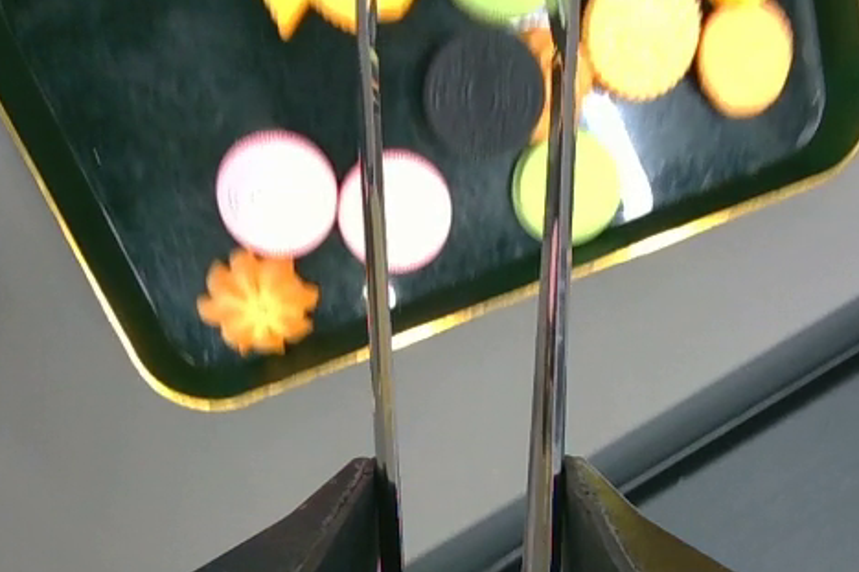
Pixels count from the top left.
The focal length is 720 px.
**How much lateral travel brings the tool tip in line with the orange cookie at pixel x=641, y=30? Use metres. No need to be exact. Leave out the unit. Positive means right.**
0.07

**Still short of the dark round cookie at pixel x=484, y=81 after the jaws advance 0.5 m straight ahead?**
No

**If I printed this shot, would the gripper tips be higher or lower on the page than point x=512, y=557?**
Higher

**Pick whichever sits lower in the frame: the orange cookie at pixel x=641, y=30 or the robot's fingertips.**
The robot's fingertips

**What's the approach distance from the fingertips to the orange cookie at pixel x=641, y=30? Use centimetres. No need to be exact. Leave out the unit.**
20

